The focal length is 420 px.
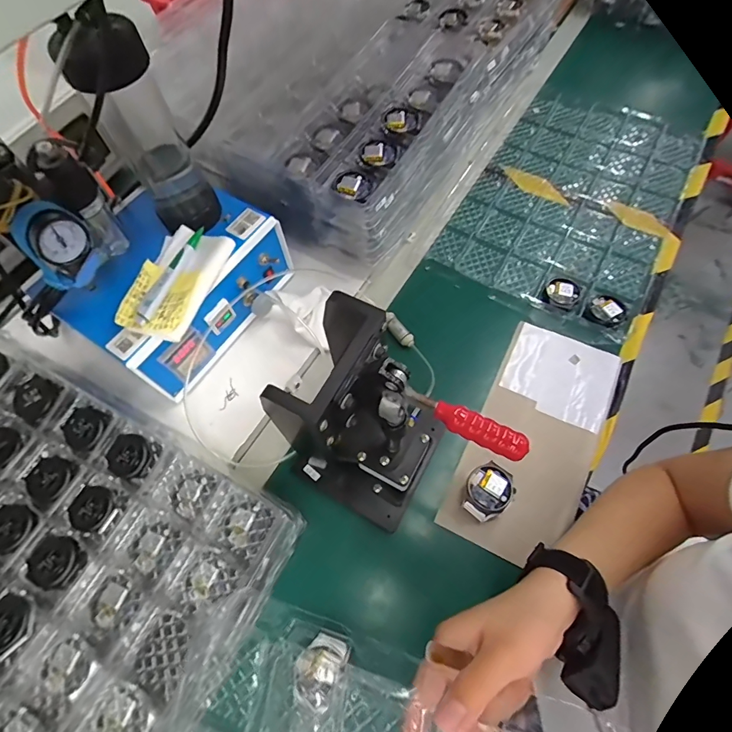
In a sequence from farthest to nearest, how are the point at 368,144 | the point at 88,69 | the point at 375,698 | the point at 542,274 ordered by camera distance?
the point at 542,274 → the point at 368,144 → the point at 88,69 → the point at 375,698

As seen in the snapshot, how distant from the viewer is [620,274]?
562 millimetres

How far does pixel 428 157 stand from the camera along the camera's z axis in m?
0.528

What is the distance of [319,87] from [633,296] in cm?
49.7

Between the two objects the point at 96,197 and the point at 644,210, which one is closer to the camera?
the point at 96,197

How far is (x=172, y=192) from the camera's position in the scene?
1.465 feet

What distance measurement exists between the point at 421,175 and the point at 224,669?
55.0 cm

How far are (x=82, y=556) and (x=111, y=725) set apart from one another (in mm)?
141

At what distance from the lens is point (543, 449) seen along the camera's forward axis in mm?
479

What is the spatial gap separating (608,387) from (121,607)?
1.855 ft

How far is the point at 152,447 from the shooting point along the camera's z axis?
1.433ft

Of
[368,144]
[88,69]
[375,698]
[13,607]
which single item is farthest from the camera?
[368,144]

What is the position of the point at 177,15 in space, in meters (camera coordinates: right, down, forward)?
(-0.286, -0.533, 0.635)

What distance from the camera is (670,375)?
128.3 centimetres

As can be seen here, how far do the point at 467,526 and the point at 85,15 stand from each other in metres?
0.542

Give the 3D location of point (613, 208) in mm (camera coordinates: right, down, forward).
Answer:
(364, -232, 614)

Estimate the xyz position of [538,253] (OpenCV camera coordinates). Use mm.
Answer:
(242, -158, 586)

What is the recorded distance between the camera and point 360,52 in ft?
1.843

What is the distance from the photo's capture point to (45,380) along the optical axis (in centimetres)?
45.8

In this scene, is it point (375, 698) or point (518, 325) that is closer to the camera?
point (375, 698)

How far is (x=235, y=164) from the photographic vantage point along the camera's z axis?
1.706ft

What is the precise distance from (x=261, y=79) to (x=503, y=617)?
2.190 ft

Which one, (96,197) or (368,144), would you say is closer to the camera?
(96,197)
